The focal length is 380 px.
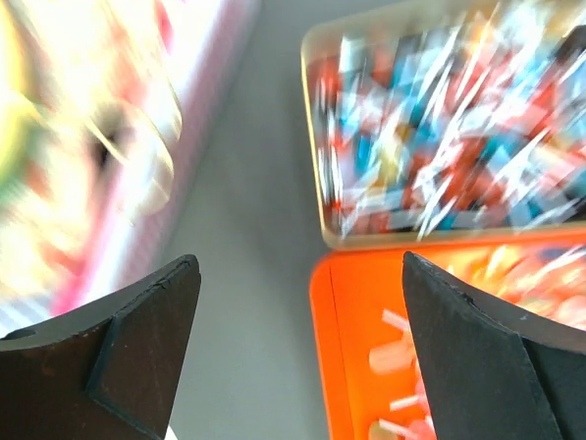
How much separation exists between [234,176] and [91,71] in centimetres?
11.7

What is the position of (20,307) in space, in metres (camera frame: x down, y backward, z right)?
(0.066, -0.286, -0.204)

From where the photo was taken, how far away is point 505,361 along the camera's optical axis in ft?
0.241

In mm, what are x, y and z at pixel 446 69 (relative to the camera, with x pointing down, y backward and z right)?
(-90, -224, 91)

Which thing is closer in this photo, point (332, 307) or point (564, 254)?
point (564, 254)

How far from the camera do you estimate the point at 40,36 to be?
8.08 inches

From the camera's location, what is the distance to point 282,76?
0.276 m

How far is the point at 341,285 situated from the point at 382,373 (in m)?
0.069

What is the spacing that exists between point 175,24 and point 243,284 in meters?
0.187

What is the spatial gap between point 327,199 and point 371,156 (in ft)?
0.134

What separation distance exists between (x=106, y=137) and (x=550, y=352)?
249 mm

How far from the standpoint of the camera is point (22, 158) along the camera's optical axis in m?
0.208

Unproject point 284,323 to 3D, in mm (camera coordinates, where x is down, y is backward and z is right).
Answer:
(80, -297, -7)

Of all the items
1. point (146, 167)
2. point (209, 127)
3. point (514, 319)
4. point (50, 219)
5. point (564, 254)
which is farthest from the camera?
point (209, 127)

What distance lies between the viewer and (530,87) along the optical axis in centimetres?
21.2

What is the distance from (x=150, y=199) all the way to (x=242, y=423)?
21.8 centimetres

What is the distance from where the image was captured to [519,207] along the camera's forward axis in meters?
0.219

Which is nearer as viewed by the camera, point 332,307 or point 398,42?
point 398,42

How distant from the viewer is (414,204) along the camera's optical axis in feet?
0.773

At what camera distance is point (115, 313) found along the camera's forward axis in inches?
3.52

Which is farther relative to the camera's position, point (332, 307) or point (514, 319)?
point (332, 307)

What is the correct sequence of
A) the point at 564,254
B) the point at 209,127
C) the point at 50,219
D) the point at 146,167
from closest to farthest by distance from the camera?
1. the point at 146,167
2. the point at 564,254
3. the point at 50,219
4. the point at 209,127

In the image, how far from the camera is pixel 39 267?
0.858 feet
